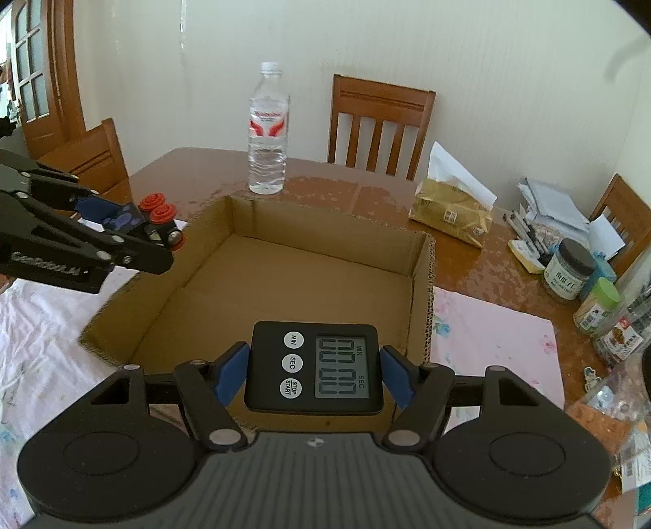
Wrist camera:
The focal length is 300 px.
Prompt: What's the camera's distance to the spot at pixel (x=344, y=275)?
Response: approximately 34.6 cm

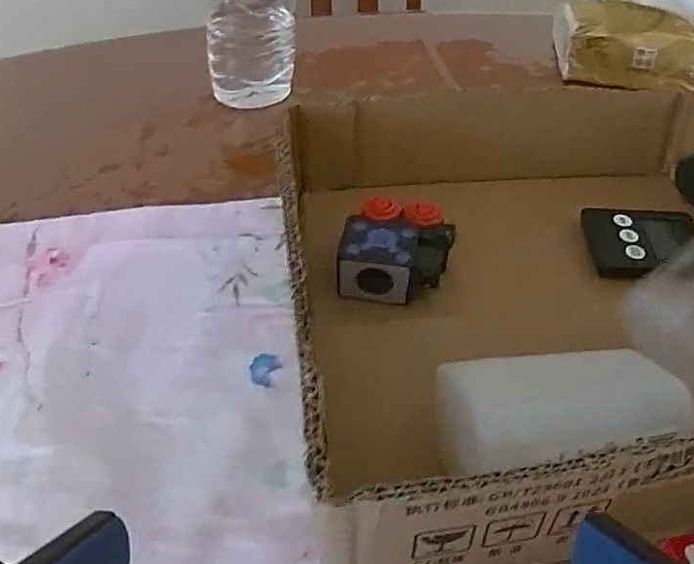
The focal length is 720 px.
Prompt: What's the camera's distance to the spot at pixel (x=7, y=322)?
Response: approximately 35.1 cm

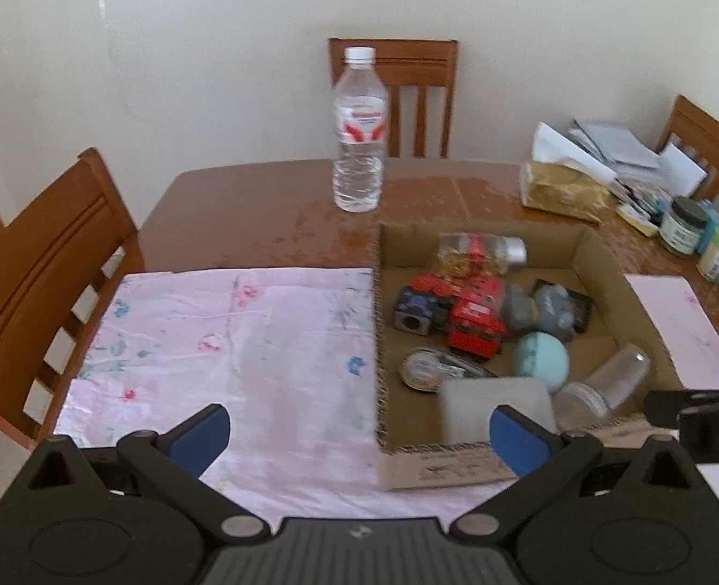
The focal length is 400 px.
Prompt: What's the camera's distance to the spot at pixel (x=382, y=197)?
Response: approximately 57.1 cm

